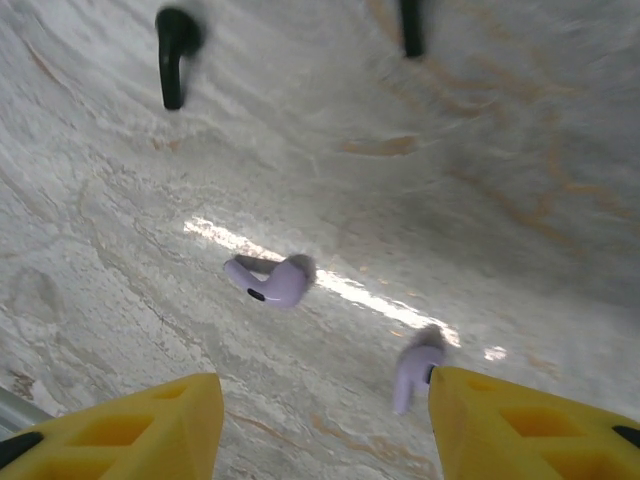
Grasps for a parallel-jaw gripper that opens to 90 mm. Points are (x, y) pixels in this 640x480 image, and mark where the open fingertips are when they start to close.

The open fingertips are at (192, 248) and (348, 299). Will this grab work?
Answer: Yes

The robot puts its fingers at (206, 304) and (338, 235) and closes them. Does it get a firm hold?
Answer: No

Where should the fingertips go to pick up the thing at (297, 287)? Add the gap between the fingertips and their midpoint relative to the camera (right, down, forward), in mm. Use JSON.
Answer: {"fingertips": [[255, 310], [280, 229]], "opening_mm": 35, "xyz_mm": [-20, 12, 146]}

